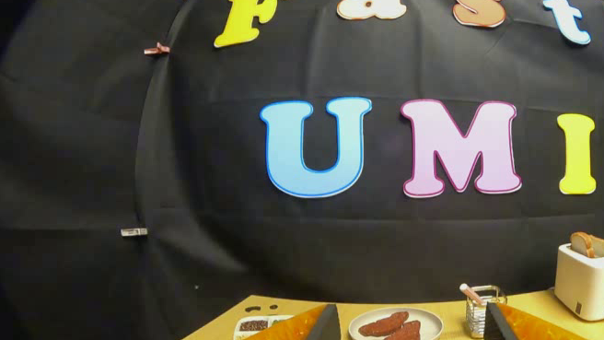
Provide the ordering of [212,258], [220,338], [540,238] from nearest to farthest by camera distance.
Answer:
[220,338] → [540,238] → [212,258]

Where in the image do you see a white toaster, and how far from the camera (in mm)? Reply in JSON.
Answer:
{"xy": [595, 281], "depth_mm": 332}

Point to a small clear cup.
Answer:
[479, 312]

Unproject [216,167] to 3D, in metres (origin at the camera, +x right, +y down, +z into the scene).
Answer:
(-0.271, -0.012, 0.923)

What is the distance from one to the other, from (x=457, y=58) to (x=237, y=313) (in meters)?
1.05

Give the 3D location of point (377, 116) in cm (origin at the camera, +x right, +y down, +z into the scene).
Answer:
(20.3, -17.0, 80.4)

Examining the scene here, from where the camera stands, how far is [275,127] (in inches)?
34.38

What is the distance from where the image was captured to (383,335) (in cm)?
50.2

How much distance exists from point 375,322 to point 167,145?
887 mm

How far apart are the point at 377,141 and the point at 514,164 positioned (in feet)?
1.32

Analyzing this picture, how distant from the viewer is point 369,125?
0.81 m

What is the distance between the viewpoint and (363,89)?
0.83m

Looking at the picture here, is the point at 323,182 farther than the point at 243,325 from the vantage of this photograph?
Yes

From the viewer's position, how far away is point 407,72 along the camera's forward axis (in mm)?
801

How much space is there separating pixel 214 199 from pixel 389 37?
2.532 ft

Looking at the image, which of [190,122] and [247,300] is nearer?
[247,300]

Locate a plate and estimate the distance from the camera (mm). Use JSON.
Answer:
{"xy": [431, 330], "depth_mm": 476}

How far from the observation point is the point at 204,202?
929 millimetres

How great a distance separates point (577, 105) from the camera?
0.65 m

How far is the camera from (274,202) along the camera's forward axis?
2.826 feet
